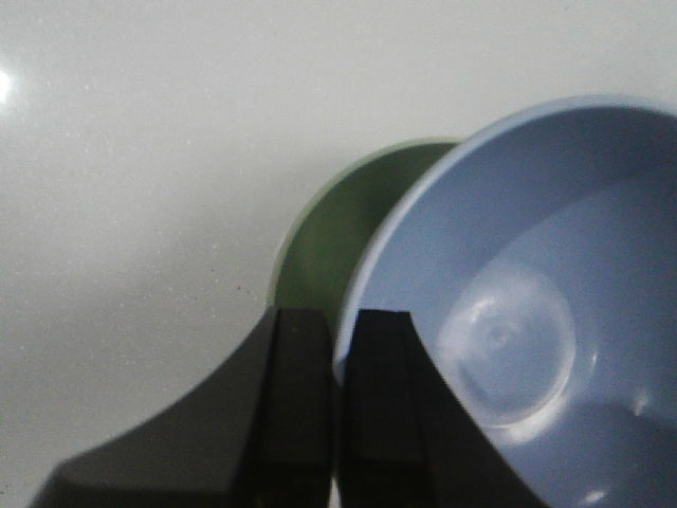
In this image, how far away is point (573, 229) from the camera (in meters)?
0.159

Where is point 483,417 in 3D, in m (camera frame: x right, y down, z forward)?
(0.045, 0.059, 0.164)

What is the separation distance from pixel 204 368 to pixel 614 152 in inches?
6.94

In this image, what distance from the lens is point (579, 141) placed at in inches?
5.30

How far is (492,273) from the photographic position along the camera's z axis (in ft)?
0.538

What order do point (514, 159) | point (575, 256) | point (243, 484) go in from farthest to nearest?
point (575, 256) > point (514, 159) > point (243, 484)

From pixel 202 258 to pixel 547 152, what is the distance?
15.1 centimetres

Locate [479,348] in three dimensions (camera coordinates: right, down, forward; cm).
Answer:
(4.5, 3.8, 16.5)

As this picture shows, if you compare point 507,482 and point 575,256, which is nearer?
point 507,482

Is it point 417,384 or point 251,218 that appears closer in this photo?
point 417,384

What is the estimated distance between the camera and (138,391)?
22.1 cm

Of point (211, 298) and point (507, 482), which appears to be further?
point (211, 298)

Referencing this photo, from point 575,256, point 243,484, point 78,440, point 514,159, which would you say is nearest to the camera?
point 243,484

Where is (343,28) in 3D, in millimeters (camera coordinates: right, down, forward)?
(2, -95, 246)

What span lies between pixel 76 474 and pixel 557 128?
0.397 feet

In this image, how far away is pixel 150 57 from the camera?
0.762 feet

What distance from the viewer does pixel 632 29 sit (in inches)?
10.51

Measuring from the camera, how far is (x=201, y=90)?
23.4 centimetres

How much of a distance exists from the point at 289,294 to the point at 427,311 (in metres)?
0.069

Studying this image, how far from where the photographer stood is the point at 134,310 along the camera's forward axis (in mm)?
223

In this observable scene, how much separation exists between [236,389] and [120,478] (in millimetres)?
24

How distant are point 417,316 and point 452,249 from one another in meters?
0.023

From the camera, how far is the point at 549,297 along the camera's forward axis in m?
0.167
